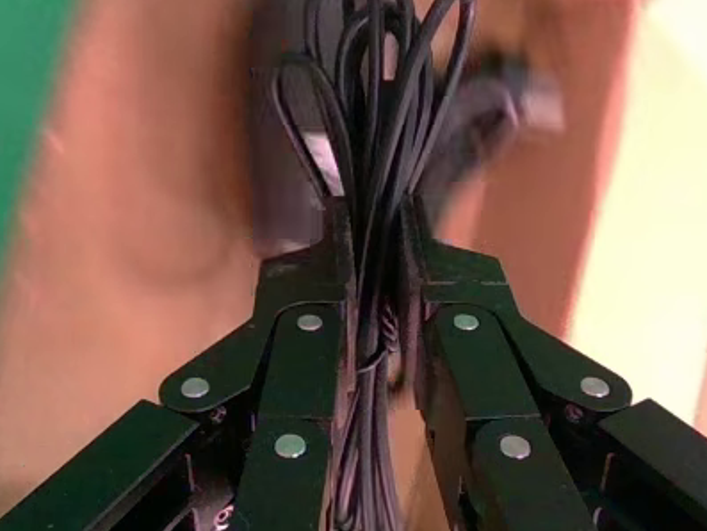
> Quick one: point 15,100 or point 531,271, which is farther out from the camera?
Point 531,271.
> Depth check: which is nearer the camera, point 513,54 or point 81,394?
Point 81,394.
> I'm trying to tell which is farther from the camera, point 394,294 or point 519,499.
Point 394,294.
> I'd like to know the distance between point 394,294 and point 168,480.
0.068 m.
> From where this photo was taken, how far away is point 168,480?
0.092 m.
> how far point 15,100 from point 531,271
0.181 m.
